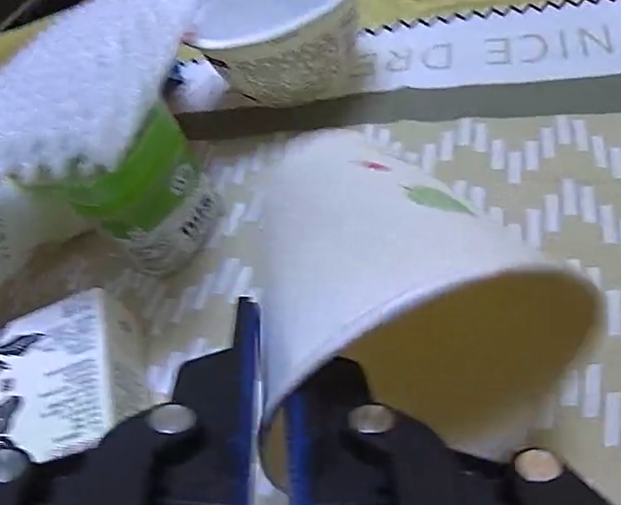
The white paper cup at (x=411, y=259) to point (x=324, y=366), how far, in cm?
2.5cm

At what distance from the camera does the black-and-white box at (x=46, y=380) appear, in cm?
15.9cm

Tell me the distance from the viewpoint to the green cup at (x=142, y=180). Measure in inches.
7.2in

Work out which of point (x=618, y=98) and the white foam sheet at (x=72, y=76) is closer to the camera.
the white foam sheet at (x=72, y=76)

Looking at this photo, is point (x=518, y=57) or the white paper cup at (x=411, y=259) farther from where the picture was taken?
point (x=518, y=57)

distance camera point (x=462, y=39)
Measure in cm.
24.4cm

